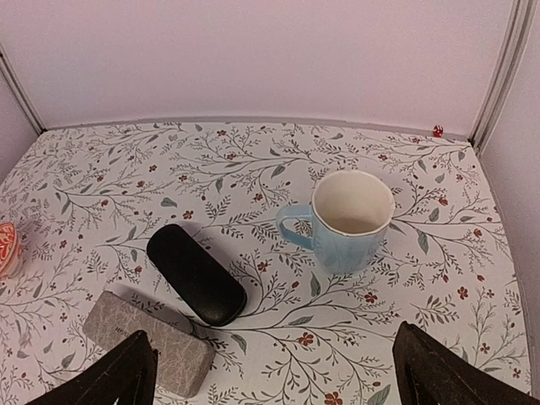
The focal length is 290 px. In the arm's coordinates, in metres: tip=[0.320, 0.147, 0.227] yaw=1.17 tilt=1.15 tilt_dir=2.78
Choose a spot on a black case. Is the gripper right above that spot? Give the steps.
Black case: pixel (216, 297)
Going straight down, the gripper lands at: (292, 386)
Gap right in the picture ≈ -0.077 m
Gap up in the picture ≈ 0.095 m
Picture right, in the arm's axes = (cos(yaw), sin(yaw)) = (cos(1.17), sin(1.17)) = (0.390, 0.921)
Picture up, in the arm's axes = (-sin(yaw), cos(yaw)) = (-0.921, 0.390)
Move = gap right × picture right + gap up × picture up = -0.077 × (0.390, 0.921) + 0.095 × (-0.921, 0.390) = (-0.118, -0.034) m
New position = tip + move = (0.320, 0.147) + (-0.118, -0.034) = (0.202, 0.113) m
Distance to move = √((-0.118)² + (-0.034)²) = 0.123 m
Lined up (within 0.02 m)? 0.123 ≥ 0.02, so no
